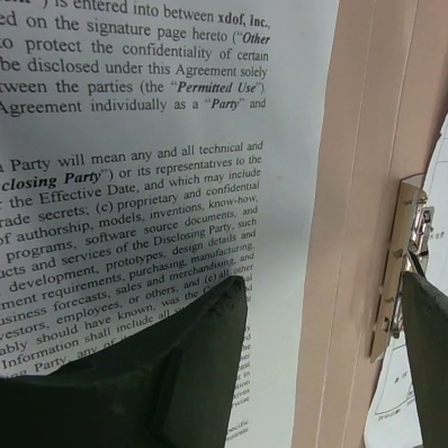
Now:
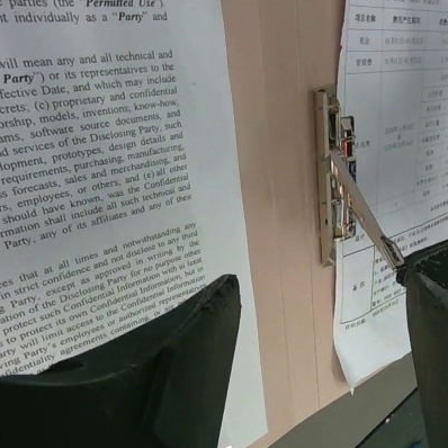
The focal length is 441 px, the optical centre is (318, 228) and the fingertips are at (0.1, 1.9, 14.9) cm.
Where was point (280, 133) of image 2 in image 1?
[358, 227]
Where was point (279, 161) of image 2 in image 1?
[351, 256]
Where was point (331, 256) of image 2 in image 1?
[382, 352]
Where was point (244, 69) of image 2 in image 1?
[335, 160]
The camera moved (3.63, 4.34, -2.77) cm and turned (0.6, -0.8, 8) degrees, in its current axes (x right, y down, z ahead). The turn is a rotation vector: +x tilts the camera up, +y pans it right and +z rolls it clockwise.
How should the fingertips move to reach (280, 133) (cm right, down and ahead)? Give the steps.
Same point in image 1: (358, 227)
Lens distortion: small
Without the rotation = (358, 227) rotated by (-0.6, 0.8, -8) degrees = (364, 226)
Disparity in y = 226 - 133 = 93 px
Pixels from centre = 226 - 228 = -2 px
Depth = (focal length * move down - pixels from centre * move ahead) / disparity = (441 * 4.34 - (-2) * (-2.77)) / 93 = (1913.94 - 5.54) / 93 = 1908.4 / 93 = 20.5 cm
Right of the camera = (x - centre x) * depth / focal length = (280 - 318) * 20.5 / 441 = -1.8 cm
Down from the camera = (y - centre y) * depth / focal length = (133 - 228) * 20.5 / 441 = -4.4 cm
From the fingertips = (right, down, depth) - fingertips = (-1.8, -4.4, 20.5) - (0.1, 1.9, 14.9) = (-1.9, -6.3, 5.6) cm
If I closed now, would that point be between the fingertips? no
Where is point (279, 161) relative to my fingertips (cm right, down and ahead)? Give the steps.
Same point in image 1: (351, 256)
Lens distortion: small
Without the rotation = (351, 256) rotated by (-0.6, 0.8, -8) degrees = (361, 255)
Disparity in y = 255 - 161 = 94 px
Pixels from centre = 255 - 228 = 27 px
Depth = (focal length * move down - pixels from centre * move ahead) / disparity = (441 * 4.34 - 27 * (-2.77)) / 94 = (1913.94 - (-74.79)) / 94 = 1988.73 / 94 = 21.2 cm
Right of the camera = (x - centre x) * depth / focal length = (279 - 318) * 21.2 / 441 = -1.9 cm
Down from the camera = (y - centre y) * depth / focal length = (161 - 228) * 21.2 / 441 = -3.2 cm
From the fingertips = (right, down, depth) - fingertips = (-1.9, -3.2, 21.2) - (0.1, 1.9, 14.9) = (-2.0, -5.1, 6.3) cm
If I closed now, would that point be between the fingertips? no
